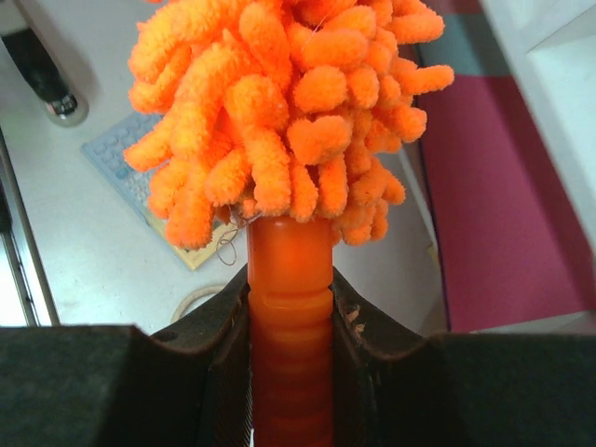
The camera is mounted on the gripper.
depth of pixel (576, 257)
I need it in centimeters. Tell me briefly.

30.1 cm, roughly.

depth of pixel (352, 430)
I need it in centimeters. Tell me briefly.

7.3 cm, roughly.

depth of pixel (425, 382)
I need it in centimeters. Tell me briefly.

3.9 cm, roughly.

